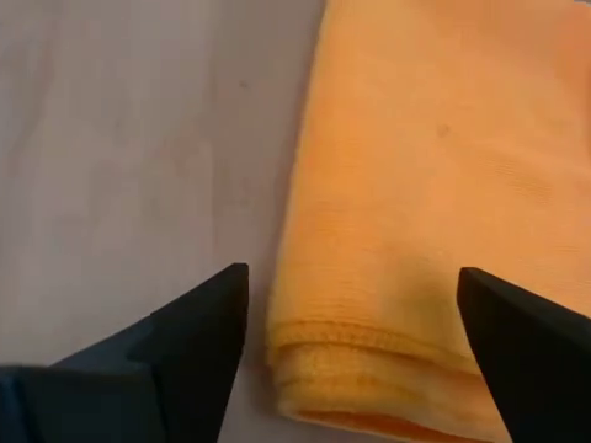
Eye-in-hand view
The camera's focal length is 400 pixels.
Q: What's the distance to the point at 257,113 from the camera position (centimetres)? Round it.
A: around 14 centimetres
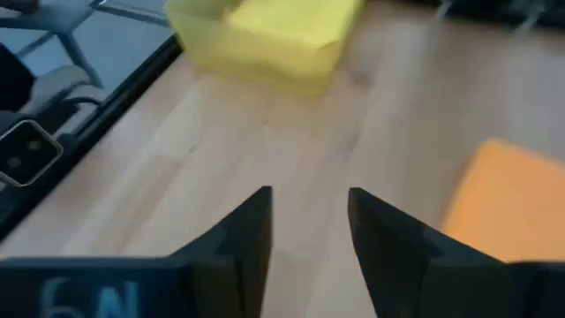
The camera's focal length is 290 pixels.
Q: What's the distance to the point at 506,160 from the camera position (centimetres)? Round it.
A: around 26 centimetres
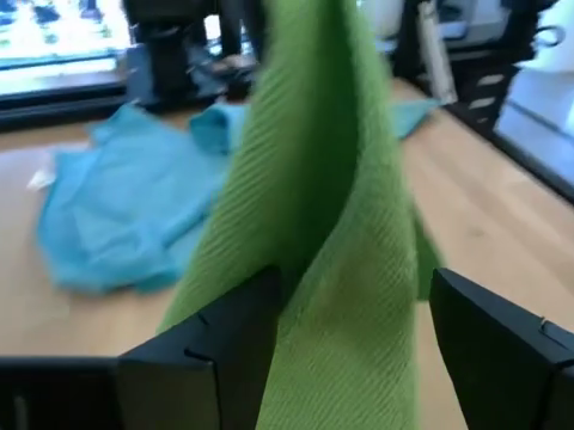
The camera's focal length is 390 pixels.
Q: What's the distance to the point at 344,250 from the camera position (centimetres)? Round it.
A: around 10 centimetres
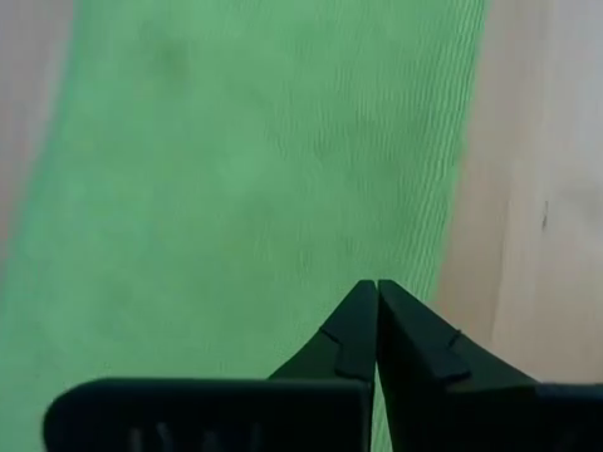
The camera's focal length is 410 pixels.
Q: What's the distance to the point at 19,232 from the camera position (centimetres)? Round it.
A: around 16 centimetres
